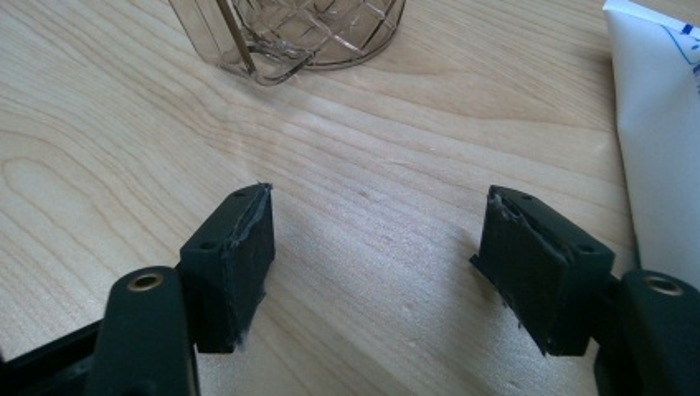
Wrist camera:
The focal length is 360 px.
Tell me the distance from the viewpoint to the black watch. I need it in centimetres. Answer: No black watch in view
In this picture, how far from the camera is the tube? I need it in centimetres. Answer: Approximately 10.3 cm
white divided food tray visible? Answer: No
